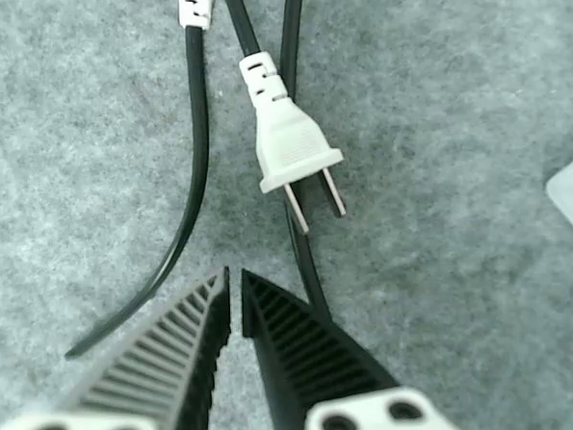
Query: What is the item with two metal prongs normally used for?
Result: Connecting a device to mains power.
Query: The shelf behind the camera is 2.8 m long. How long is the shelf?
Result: The shelf is 2.8 m long.
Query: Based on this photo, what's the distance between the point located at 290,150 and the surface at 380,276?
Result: Looks like 4.3 centimeters.
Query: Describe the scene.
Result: A white two-prong plug on a black cord lies on a mottled grey surface, with more black cord beside and beneath it. Part of another white piece is attached to a cord at the top, and the corner of a white object shows at the right edge. Dark ridged gripper fingers reach in from the bottom.
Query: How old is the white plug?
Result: The photo can't show how old the plug is.
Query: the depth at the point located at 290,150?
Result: Close to 10.4 centimeters.
